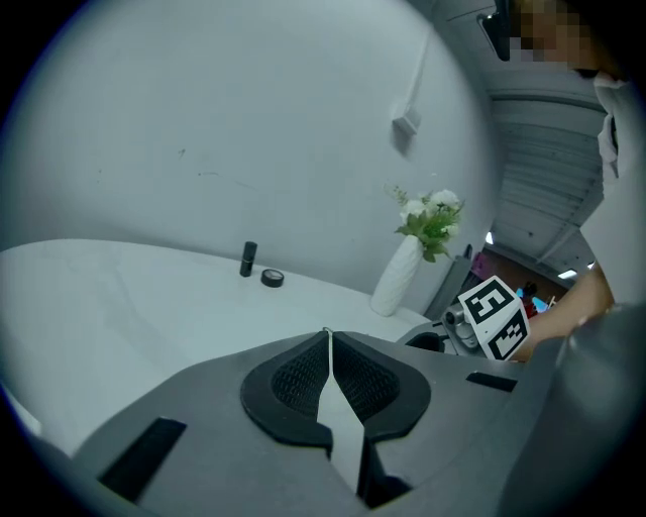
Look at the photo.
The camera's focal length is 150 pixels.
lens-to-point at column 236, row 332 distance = 7.0 inches.
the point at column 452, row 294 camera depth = 36.0 inches.
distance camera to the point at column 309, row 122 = 11.5 inches.
